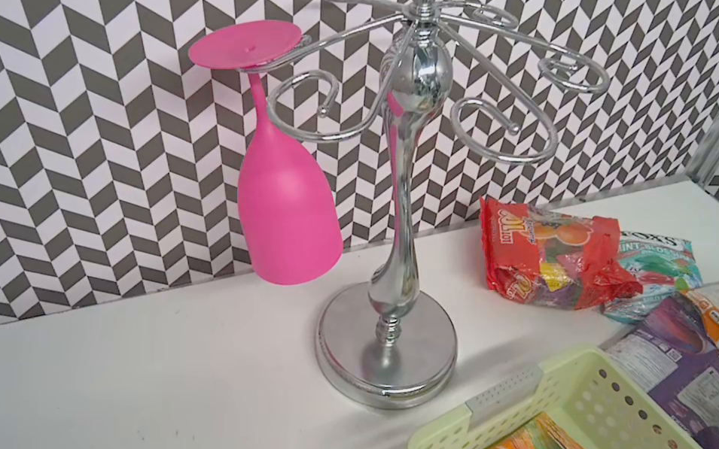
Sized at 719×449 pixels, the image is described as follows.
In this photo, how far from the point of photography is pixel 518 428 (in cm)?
46.0

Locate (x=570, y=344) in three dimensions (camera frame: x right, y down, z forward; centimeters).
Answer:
(23.6, 13.0, 56.2)

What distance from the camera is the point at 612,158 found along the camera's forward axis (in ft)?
2.50

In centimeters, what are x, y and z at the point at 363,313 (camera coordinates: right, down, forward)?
(0.5, 9.4, 53.4)

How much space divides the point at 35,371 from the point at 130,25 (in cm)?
31.6

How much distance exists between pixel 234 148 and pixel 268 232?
5.76 inches

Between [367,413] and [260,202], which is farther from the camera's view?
[367,413]

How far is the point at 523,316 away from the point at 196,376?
1.211ft

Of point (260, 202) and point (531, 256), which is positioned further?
point (531, 256)

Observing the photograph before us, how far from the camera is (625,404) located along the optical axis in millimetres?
425

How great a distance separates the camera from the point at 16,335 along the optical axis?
502 mm

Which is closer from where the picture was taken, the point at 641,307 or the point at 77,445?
the point at 77,445

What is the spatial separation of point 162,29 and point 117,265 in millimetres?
234

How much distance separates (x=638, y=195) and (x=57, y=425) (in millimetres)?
817

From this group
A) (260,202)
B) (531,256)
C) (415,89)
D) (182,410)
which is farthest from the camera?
(531,256)

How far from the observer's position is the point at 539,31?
0.58m

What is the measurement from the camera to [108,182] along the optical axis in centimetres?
47.6

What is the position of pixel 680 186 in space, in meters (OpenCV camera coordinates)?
(0.510, -0.051, 0.831)

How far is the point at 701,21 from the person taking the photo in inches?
26.57

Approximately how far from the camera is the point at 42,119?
428mm

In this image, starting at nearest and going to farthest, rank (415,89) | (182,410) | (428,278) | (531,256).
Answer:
(415,89), (182,410), (531,256), (428,278)

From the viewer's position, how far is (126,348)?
1.644 feet

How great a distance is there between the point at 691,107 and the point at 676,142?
0.173ft
